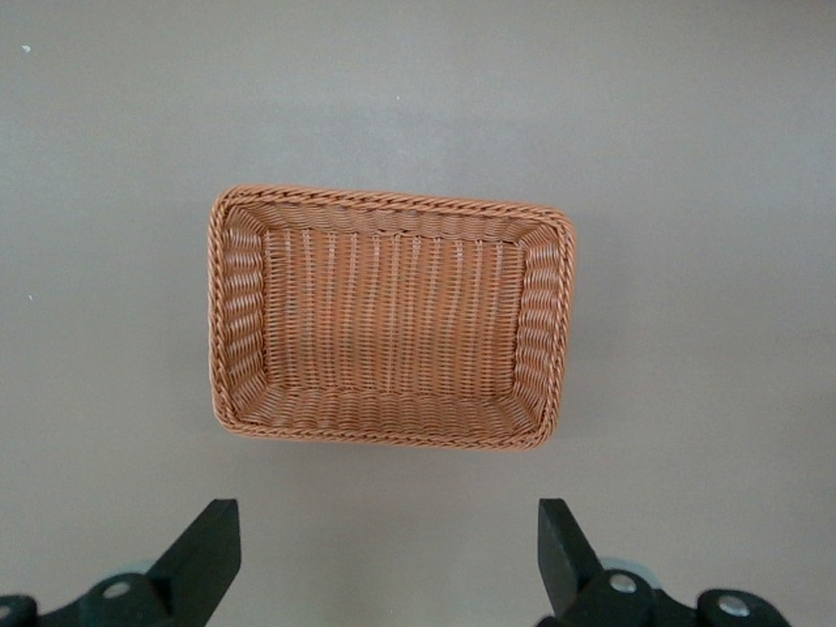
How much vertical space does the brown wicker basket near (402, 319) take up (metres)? ~0.059 meters
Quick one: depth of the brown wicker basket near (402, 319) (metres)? ~0.542 meters
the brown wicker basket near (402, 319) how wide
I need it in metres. ~0.241 meters
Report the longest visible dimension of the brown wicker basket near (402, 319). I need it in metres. ~0.339 meters
